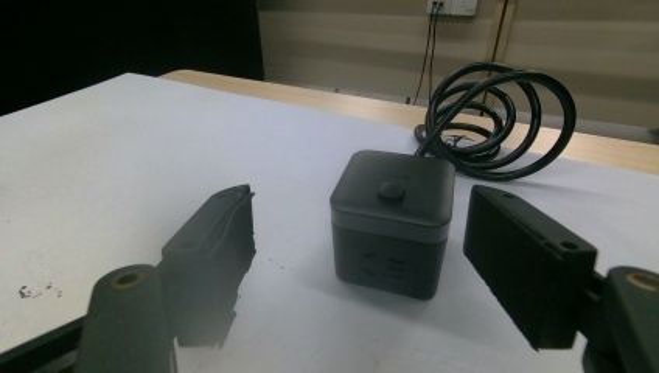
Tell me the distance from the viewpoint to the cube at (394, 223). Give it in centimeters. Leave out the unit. 16.1
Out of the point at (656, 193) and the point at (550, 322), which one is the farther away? point at (656, 193)
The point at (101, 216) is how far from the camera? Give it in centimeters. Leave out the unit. 26.3
